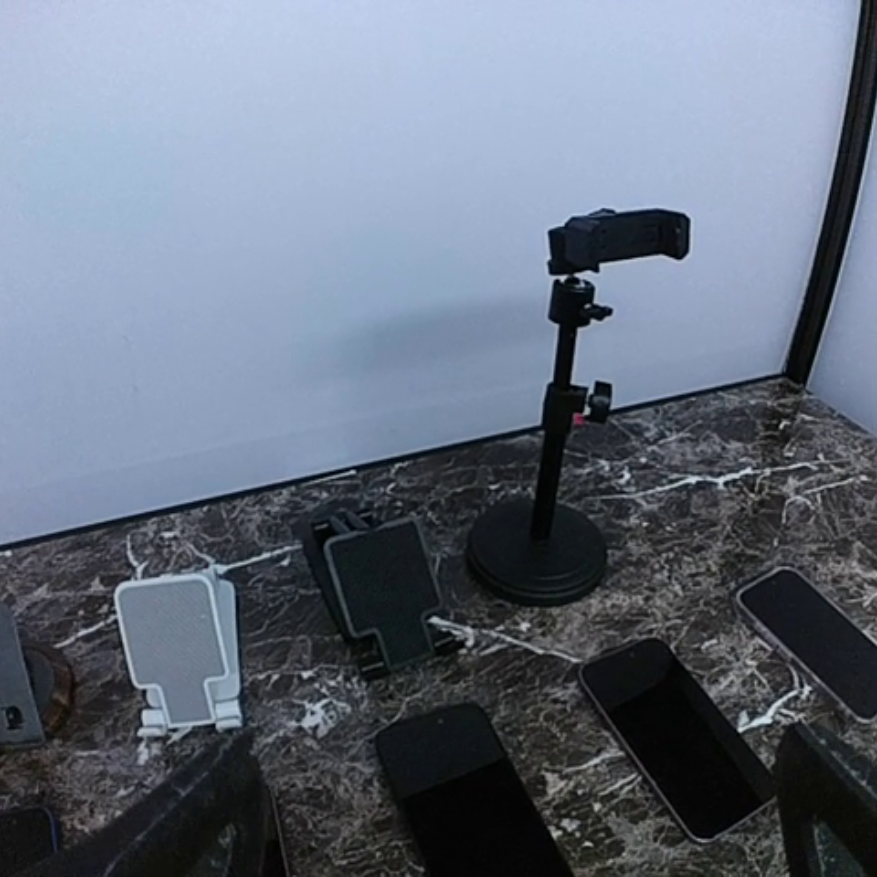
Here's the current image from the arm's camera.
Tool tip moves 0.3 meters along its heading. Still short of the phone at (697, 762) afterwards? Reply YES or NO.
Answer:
NO
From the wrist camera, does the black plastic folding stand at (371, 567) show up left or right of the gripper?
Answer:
left
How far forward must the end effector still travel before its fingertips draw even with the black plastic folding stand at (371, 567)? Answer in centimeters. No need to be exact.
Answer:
27 centimeters
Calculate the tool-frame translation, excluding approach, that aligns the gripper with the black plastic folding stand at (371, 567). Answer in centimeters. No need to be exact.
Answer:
9 centimeters left, 15 centimeters down
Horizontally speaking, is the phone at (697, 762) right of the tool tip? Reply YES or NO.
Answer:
YES
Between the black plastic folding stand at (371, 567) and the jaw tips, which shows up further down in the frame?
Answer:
the jaw tips
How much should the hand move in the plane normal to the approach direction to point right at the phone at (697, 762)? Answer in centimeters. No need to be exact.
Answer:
11 centimeters right, 23 centimeters down
